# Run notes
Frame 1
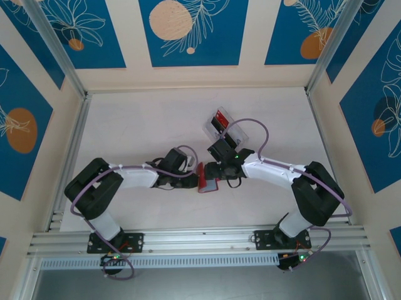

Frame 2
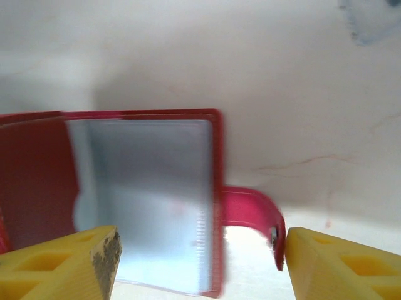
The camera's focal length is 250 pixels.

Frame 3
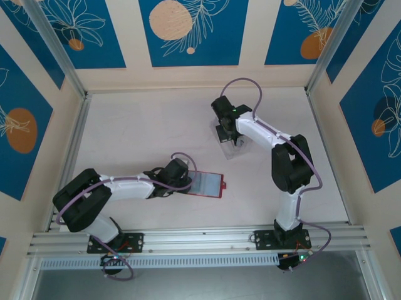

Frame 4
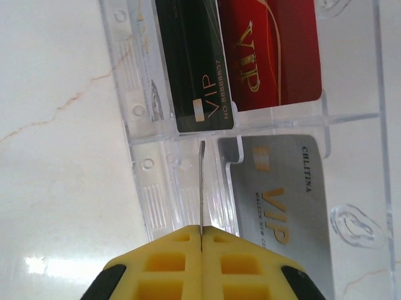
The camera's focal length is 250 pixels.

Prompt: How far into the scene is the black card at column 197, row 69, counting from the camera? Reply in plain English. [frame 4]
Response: The black card at column 197, row 69 sits about 4.6 inches away.

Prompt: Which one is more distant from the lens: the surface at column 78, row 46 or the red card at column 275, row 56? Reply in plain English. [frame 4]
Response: The surface at column 78, row 46 lies farther out.

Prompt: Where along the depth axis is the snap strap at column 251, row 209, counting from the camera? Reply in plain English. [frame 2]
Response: The snap strap at column 251, row 209 sits about 5.1 inches away.

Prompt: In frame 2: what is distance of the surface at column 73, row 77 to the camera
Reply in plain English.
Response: About 5.7 inches from the camera.

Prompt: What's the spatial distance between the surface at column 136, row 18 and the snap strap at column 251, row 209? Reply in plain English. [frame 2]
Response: I get 4.7 inches.

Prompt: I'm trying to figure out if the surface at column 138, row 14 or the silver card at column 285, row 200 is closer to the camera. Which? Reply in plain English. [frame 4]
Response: The silver card at column 285, row 200 is closest.

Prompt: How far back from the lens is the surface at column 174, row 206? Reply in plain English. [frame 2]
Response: The camera is 5.4 inches from the surface at column 174, row 206.

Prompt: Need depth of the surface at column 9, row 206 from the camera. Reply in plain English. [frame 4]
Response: Maybe 6.3 inches.

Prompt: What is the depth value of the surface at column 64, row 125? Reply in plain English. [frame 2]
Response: The camera is 5.4 inches from the surface at column 64, row 125.

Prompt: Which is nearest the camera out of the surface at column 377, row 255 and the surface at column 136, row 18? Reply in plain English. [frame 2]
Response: That's the surface at column 377, row 255.

